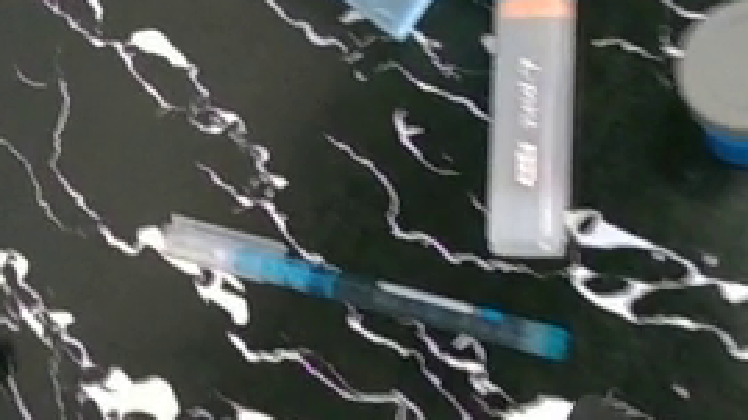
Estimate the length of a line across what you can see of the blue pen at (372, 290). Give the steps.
Physical size ≈ 14.3 cm
Opposite edges: (162, 234), (568, 343)
Size in the image = √((568 - 162)² + (343 - 234)²) = 420 px
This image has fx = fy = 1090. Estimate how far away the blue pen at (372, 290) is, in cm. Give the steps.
Depth = focal length × physical size / size in the image = 1090 × 14.3 / 420 = 37.1 cm
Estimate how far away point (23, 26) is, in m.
0.42
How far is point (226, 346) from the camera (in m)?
0.38
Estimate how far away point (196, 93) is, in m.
0.39
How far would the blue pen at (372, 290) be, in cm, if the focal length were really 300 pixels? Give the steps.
Depth = focal length × physical size / size in the image = 300 × 14.3 / 420 = 10.2 cm
